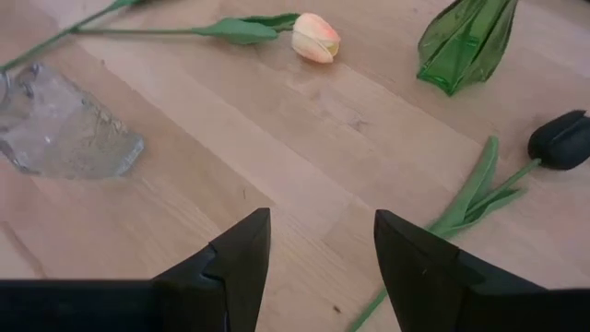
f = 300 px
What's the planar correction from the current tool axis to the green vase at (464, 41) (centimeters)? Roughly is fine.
11 centimeters right, 7 centimeters up
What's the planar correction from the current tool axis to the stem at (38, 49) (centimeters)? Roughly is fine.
32 centimeters left, 6 centimeters up
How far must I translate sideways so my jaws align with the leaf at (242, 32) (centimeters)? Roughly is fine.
6 centimeters left
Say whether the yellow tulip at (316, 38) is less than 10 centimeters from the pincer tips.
No
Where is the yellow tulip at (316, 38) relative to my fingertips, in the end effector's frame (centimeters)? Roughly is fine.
1 centimeter right, 7 centimeters up, 18 centimeters forward
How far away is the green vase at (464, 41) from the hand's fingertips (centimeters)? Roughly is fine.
19 centimeters
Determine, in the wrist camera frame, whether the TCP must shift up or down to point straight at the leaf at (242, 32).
Up
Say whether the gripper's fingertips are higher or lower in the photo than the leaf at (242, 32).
Lower
